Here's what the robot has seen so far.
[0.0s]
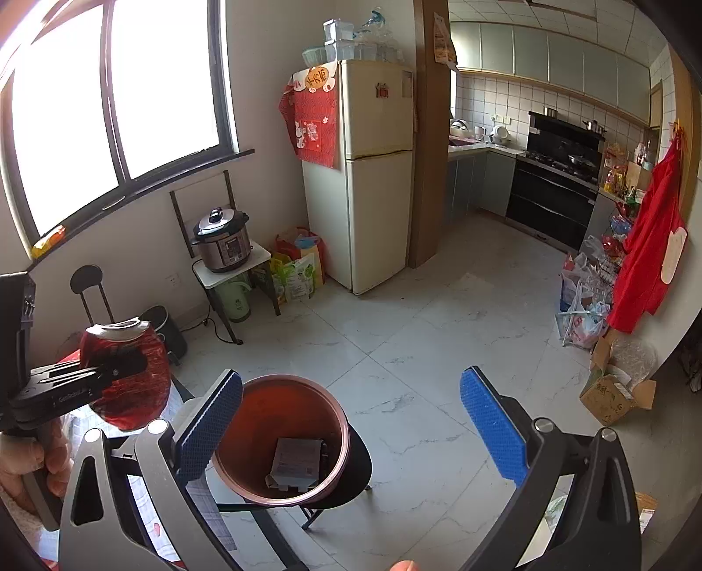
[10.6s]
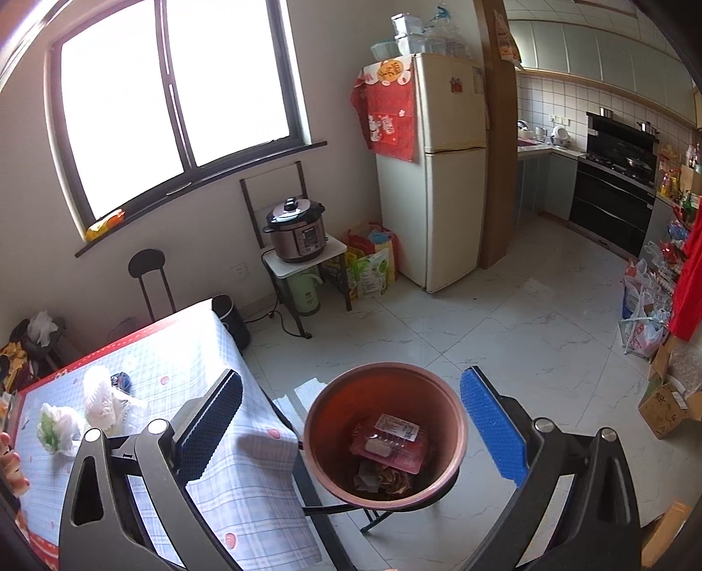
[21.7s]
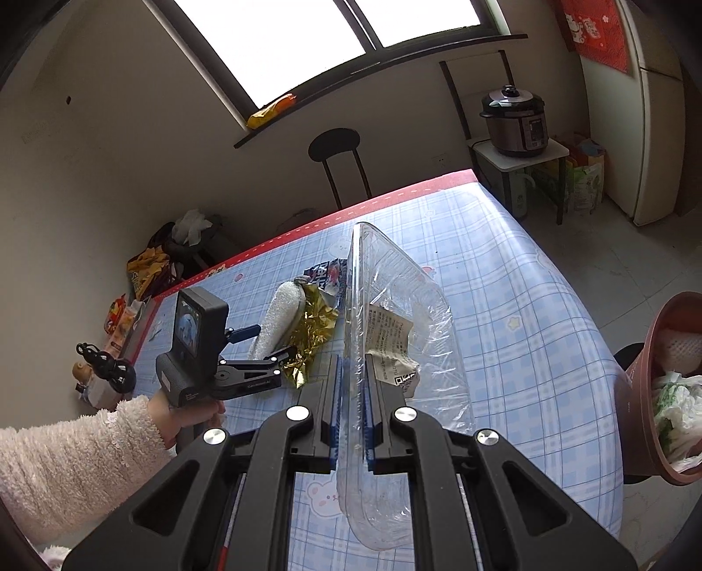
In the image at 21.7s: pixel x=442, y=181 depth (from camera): 0.47 m
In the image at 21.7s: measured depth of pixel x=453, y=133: 1.11 m
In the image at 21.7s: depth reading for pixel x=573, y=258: 0.93 m
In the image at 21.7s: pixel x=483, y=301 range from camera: 0.29 m
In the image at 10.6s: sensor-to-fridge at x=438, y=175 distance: 1.18 m
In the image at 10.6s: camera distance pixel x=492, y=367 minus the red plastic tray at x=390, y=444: 0.72 m
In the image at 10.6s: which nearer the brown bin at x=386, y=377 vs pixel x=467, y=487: the brown bin at x=386, y=377
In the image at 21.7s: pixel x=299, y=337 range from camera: 0.35 m
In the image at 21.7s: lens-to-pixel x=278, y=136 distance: 1.11 m
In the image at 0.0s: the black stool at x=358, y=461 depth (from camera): 0.58 m
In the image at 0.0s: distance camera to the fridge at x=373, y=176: 1.31 m
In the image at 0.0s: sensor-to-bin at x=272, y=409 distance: 0.53 m
